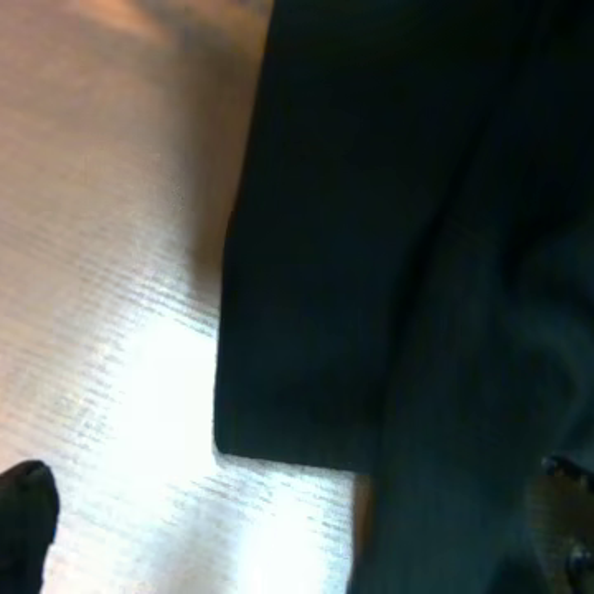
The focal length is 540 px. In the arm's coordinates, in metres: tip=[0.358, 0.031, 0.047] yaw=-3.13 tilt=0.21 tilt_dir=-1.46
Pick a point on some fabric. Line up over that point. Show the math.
Fabric: at (523, 245)
Going straight down, the gripper lands at: (295, 371)
Offset right in the image ~ 0.057 m
Offset up in the image ~ 0.036 m
Image right, in the arm's axes = (cos(yaw), sin(yaw)) = (cos(-3.13), sin(-3.13)) = (-1.000, -0.012)
Image up, in the arm's axes = (-sin(yaw), cos(yaw)) = (0.012, -1.000)
Move = offset right * image right + offset up * image up = 0.057 * (-1.000, -0.012) + 0.036 * (0.012, -1.000) = (-0.057, -0.037) m
New position = tip + move = (0.358, 0.031) + (-0.057, -0.037) = (0.301, -0.006) m
Distance to move = sqrt((-0.057)**2 + (-0.037)**2) = 0.068 m
Already lined up (within 0.02 m)? 0.068 >= 0.02, so no
